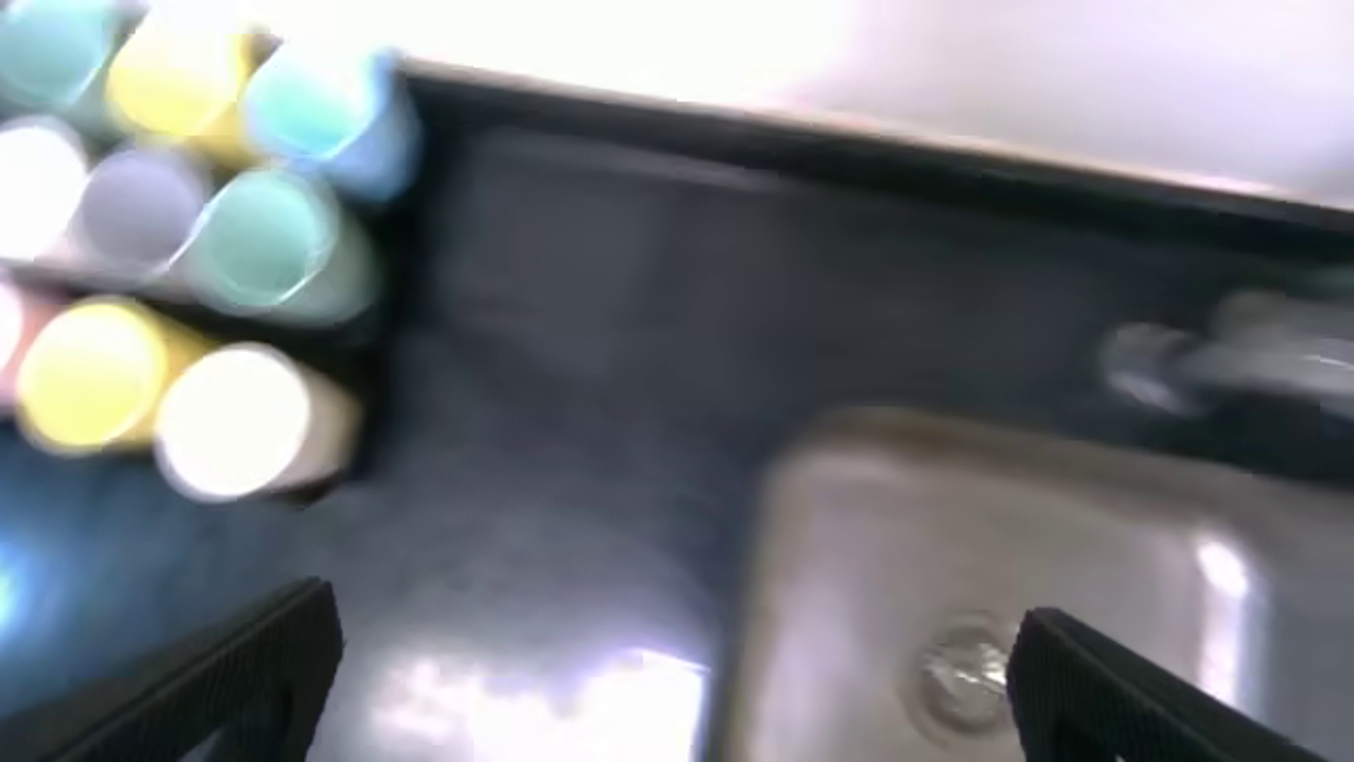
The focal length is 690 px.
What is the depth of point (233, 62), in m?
0.367
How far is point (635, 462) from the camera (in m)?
0.420
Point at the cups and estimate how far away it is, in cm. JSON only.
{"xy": [244, 420], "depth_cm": 34.4}
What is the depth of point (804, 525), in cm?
40.9
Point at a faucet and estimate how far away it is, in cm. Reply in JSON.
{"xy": [1228, 360], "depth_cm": 38.4}
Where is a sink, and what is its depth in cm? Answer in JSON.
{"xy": [847, 551], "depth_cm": 40.6}
